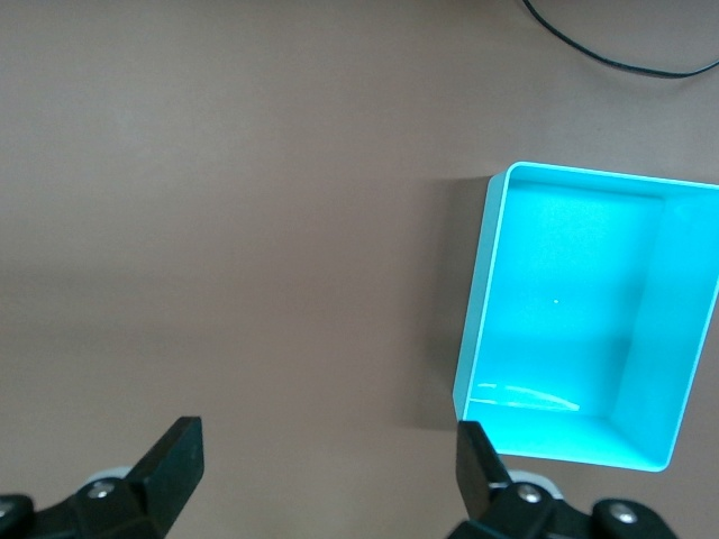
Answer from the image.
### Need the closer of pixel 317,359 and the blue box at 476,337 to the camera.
Closer: the blue box at 476,337

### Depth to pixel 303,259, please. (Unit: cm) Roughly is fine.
Depth: 56 centimetres.

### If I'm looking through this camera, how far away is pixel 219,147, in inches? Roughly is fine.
Estimated at 21 inches.

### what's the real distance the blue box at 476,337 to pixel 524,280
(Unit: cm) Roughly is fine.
About 13 centimetres.

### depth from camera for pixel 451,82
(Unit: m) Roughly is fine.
Looks like 0.51 metres.

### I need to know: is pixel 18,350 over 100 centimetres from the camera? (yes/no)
No

